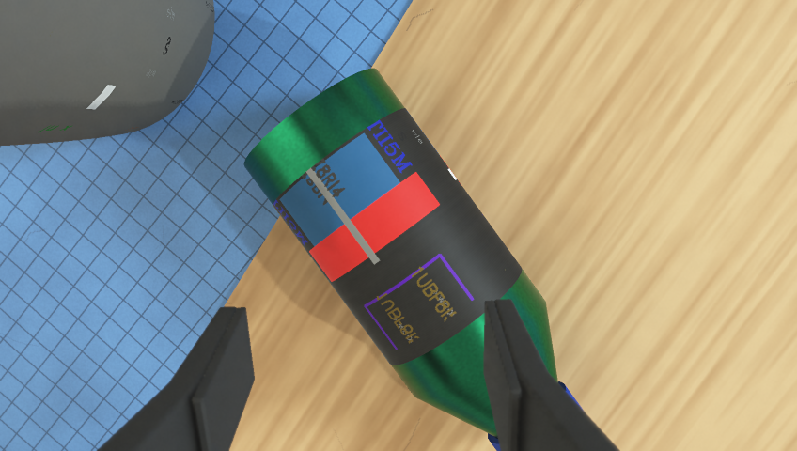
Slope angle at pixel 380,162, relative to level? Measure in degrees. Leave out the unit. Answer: 29
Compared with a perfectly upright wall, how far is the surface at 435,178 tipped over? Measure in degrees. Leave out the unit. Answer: 33
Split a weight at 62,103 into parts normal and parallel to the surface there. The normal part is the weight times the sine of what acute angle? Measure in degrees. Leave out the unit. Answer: 2
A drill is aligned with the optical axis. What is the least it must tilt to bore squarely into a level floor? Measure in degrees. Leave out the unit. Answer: 9
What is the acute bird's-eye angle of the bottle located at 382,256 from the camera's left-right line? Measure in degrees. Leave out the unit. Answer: 54
